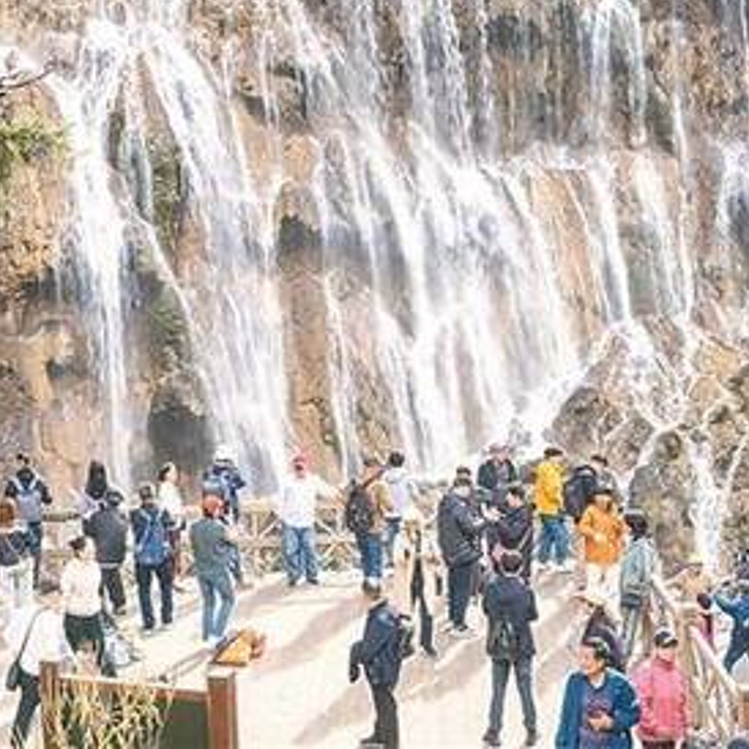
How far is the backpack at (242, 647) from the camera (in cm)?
1056.2
